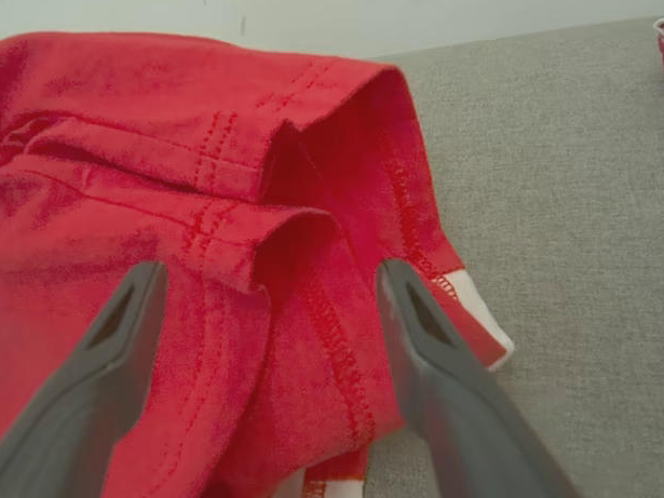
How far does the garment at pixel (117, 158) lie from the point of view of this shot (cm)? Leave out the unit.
15.2
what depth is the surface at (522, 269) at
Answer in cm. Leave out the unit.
20.0
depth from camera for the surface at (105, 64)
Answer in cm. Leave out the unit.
16.7
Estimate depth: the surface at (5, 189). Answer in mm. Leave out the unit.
158
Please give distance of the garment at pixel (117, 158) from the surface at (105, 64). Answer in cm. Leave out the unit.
3.8
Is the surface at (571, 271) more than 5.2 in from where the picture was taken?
Yes
